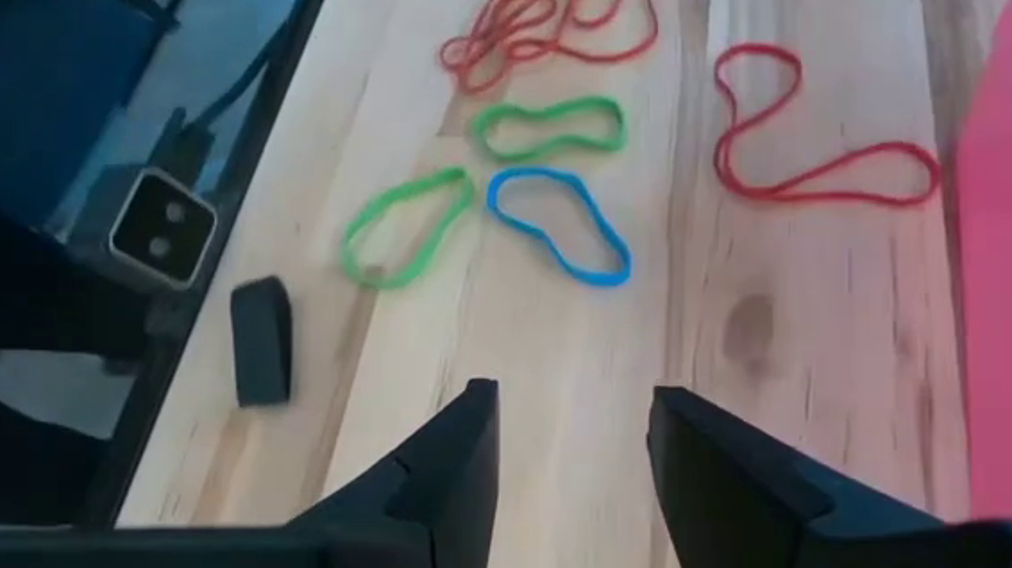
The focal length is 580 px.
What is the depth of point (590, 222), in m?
0.25
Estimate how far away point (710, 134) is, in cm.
25.2
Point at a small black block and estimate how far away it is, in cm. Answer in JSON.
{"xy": [258, 306], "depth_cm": 24.8}
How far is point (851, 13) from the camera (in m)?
0.26
